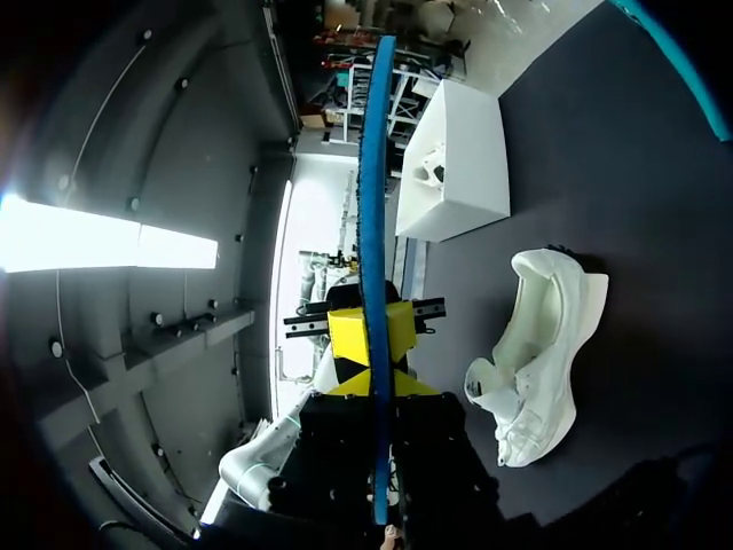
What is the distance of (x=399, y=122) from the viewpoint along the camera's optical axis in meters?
3.767

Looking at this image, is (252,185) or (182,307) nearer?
(182,307)

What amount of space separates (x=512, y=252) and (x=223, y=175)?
170.55 inches

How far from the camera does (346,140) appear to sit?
13.893 feet

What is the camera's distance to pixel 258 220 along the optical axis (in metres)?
4.362

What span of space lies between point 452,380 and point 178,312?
353.7 centimetres

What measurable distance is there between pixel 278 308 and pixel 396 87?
469.5 centimetres

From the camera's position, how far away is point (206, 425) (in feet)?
9.269

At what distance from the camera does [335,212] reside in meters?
4.550

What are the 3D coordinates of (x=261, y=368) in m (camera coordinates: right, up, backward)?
(-2.701, -1.914, -4.602)

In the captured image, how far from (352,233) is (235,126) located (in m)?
2.946

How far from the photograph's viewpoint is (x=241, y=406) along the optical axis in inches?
174.42

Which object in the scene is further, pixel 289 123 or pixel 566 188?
pixel 289 123

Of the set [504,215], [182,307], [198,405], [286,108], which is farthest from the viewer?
[286,108]

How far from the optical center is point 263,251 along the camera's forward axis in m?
4.454

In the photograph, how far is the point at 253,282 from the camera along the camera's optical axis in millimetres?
4466

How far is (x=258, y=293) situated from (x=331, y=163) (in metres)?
3.103

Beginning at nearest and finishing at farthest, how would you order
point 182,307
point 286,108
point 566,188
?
point 566,188, point 182,307, point 286,108

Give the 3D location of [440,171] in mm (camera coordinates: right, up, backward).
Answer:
(151, 294, -580)

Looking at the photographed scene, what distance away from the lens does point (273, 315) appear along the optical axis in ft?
15.015

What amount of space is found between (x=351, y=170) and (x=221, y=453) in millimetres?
6393

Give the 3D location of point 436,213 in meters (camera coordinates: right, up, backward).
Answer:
(0.104, 0.133, -0.448)

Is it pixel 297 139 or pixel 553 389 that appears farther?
pixel 297 139
